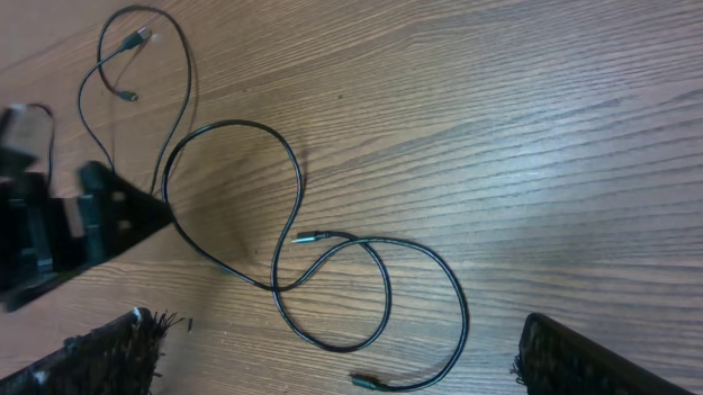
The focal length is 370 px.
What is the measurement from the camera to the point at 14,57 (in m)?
0.690

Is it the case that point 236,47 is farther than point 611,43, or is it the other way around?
point 236,47

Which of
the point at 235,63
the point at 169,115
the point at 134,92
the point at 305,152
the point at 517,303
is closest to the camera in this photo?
the point at 517,303

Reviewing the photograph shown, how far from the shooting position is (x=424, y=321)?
32.9cm

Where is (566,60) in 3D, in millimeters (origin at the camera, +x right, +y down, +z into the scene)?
(169, -108, 288)

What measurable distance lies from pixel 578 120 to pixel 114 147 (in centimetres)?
59.3

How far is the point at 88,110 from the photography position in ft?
1.884

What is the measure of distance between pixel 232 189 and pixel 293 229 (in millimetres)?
99

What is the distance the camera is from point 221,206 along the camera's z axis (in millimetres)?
441

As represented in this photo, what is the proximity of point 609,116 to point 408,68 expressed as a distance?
6.58 inches

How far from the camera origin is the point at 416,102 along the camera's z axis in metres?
0.339

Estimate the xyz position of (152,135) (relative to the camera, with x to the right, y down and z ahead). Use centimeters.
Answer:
(-27.8, -8.6, 50.2)

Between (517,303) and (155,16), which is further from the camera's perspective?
(155,16)

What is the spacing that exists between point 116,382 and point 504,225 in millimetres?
288

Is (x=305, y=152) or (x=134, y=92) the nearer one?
(x=305, y=152)

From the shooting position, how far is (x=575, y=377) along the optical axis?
0.073m

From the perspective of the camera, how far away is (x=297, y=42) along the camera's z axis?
0.400 m

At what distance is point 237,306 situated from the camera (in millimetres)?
424

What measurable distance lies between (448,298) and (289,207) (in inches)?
7.35

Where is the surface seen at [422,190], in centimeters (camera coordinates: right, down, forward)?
(6.4, -0.6, 33.4)

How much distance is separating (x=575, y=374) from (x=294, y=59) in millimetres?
394

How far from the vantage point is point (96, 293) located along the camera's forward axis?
0.546 m

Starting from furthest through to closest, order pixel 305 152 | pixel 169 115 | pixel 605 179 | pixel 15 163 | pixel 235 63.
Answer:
pixel 169 115
pixel 235 63
pixel 305 152
pixel 605 179
pixel 15 163
